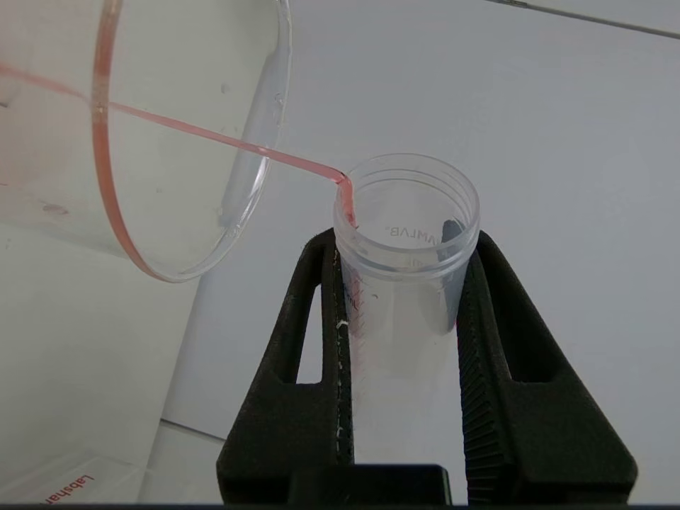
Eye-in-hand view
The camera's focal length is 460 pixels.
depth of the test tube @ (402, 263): 13.7 centimeters
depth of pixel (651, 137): 34.1 centimeters
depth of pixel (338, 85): 37.8 centimeters
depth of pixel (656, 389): 32.7 centimeters
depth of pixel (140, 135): 24.7 centimeters
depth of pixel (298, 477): 8.9 centimeters
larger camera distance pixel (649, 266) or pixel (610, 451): Pixel (649, 266)
